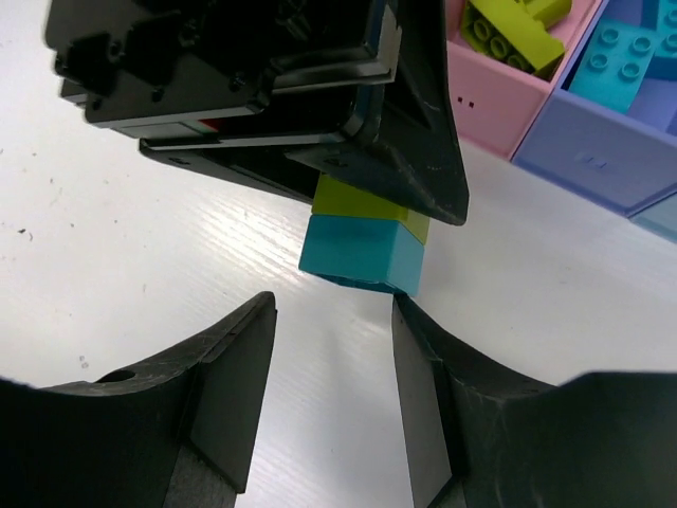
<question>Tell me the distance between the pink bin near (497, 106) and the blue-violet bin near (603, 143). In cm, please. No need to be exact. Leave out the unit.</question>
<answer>5</answer>
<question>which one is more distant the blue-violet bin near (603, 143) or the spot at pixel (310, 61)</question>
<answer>blue-violet bin near (603, 143)</answer>
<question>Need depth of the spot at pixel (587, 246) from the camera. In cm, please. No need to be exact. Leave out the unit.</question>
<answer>24</answer>
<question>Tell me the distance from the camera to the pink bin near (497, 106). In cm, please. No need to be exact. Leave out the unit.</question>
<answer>21</answer>
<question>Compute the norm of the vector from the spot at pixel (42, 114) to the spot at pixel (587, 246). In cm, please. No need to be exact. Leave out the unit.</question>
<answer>39</answer>
